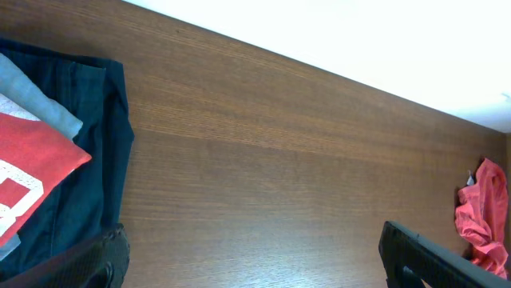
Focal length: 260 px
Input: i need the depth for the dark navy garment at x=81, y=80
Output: Roughly 233 mm
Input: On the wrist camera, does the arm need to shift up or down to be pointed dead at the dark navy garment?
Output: Up
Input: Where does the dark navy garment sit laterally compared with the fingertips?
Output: 159 mm left
